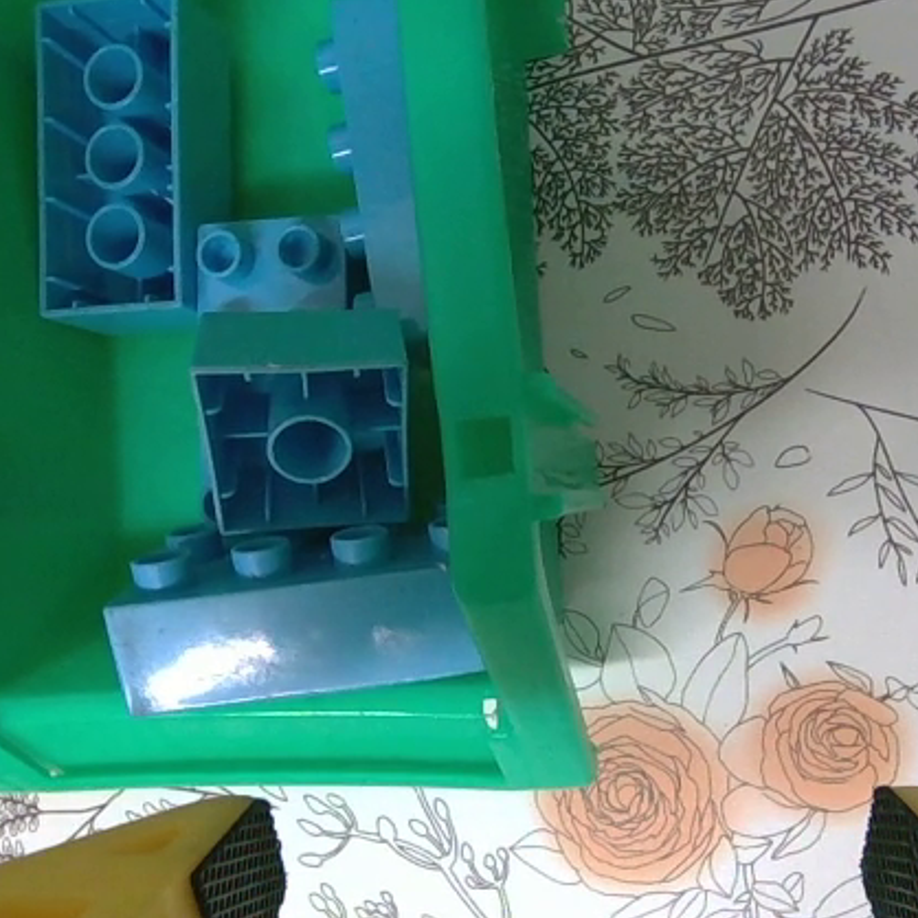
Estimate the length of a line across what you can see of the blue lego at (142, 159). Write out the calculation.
Physical span ≈ 3.6 cm
Opposite edges: (40, 159), (229, 159)
Span in the image = 229 - 40 = 189 px
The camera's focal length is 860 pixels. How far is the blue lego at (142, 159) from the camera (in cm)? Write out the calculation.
Distance from the camera = focal length · physical span / span in the image = 860 · 3.6 / 189 = 16.4 cm
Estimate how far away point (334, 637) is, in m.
0.135
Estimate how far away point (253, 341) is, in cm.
13.1
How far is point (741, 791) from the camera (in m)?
0.172
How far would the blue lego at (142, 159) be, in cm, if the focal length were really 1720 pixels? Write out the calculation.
Distance from the camera = focal length · physical span / span in the image = 1720 · 3.6 / 189 = 32.8 cm
